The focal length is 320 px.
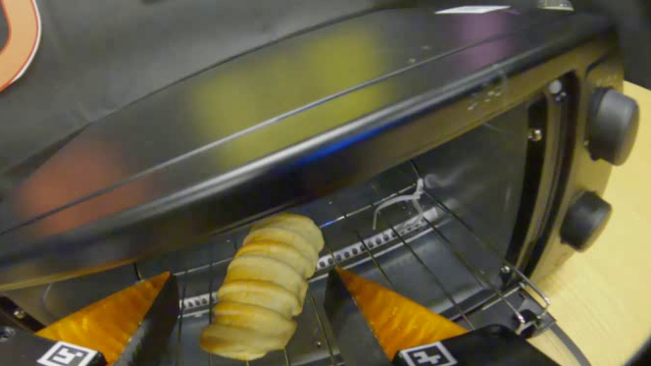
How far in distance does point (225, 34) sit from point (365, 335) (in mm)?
473

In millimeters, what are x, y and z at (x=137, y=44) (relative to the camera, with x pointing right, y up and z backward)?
(-274, 242, -381)

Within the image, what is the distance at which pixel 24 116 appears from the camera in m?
0.350

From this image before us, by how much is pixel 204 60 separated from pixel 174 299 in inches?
16.31

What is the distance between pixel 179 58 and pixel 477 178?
1.440ft

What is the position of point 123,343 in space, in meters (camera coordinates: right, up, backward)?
(-0.061, -0.063, -0.077)

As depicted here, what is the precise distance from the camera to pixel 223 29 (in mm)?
412

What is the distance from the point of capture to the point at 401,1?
468mm

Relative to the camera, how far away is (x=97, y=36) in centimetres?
35.3

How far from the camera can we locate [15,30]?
285 mm

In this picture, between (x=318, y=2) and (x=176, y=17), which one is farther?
(x=318, y=2)

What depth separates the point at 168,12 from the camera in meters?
0.377

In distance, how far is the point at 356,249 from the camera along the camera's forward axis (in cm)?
25.2

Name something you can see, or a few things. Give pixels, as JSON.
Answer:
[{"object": "light wooden tabletop", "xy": [649, 247]}]

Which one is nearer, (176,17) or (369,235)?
(369,235)

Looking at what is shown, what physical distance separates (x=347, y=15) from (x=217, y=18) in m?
0.208

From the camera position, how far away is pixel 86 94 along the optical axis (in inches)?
14.98

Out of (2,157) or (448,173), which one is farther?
(2,157)
